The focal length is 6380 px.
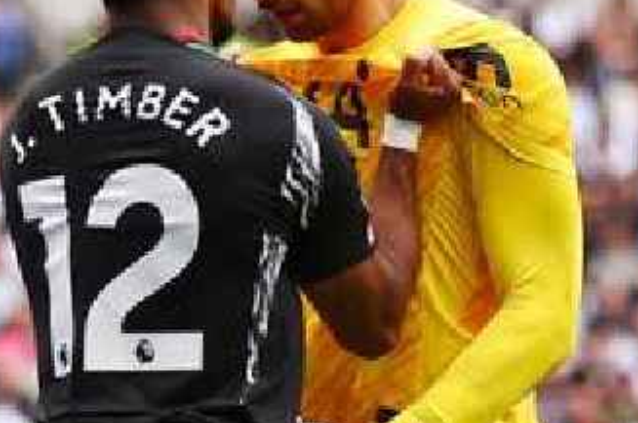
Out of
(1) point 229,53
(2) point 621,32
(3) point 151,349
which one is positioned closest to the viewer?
(3) point 151,349

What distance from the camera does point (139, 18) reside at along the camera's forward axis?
9599 mm

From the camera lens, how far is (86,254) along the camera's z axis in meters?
9.46

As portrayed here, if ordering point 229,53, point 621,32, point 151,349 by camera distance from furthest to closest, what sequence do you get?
point 621,32
point 229,53
point 151,349

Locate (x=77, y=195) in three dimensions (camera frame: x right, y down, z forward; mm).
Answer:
(-361, -23, 9506)

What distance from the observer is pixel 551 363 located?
10.6 metres

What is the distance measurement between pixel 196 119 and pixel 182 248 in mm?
192

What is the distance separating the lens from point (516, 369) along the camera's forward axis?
10.5 meters

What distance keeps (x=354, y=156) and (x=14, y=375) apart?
18.3 m

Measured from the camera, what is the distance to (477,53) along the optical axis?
10641 millimetres

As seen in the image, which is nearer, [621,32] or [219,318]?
[219,318]

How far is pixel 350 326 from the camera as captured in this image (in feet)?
32.4

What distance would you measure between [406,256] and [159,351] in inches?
37.9

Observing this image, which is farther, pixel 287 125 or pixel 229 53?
pixel 229 53

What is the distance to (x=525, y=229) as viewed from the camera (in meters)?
10.6

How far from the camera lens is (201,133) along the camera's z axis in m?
9.41

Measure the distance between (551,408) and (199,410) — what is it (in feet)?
67.4

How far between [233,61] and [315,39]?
73 centimetres

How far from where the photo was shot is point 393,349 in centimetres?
1065

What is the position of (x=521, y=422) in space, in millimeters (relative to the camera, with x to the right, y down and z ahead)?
(349, 362, 10965)

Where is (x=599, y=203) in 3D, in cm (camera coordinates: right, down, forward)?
(143, -4, 3251)

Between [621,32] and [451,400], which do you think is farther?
[621,32]

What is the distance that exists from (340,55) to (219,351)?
1509mm
